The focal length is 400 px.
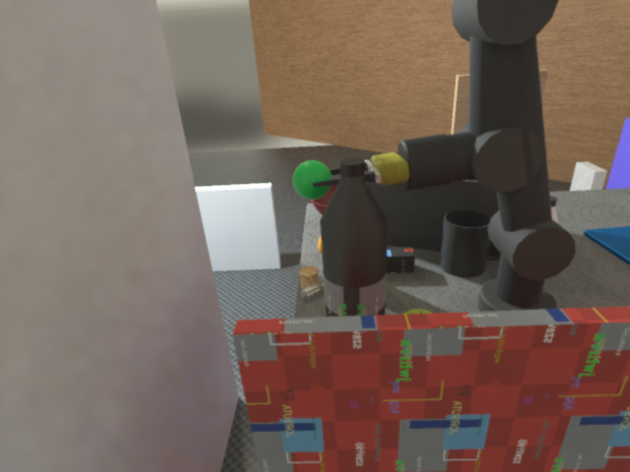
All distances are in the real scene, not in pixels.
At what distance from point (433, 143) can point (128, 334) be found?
0.670m

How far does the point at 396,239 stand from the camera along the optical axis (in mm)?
924

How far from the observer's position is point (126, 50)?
2.718ft

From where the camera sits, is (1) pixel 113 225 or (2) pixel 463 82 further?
(2) pixel 463 82

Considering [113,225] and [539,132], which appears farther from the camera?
[113,225]

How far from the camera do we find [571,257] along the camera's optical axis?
58.6 centimetres

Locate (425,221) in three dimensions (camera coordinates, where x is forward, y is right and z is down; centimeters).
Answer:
(87.7, 24.6, -3.2)

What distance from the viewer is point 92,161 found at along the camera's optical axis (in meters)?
0.692

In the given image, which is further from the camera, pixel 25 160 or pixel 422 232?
pixel 422 232

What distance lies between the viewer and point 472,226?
830 millimetres

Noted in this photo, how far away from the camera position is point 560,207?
1.066m

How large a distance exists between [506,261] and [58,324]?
0.699 metres

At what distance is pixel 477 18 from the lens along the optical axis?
450mm

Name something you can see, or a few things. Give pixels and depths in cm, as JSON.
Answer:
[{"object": "ball", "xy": [309, 177], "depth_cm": 56.2}, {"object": "bottle", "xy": [353, 247], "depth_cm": 48.8}, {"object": "mug", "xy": [466, 243], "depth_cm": 76.2}, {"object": "cylinder", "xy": [308, 276], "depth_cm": 77.4}]

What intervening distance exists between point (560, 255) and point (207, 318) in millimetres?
1006

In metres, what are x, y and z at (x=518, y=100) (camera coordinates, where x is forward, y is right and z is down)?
(0.503, 0.259, -0.172)

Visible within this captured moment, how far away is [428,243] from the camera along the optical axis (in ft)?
2.942

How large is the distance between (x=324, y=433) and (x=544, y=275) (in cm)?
42.3
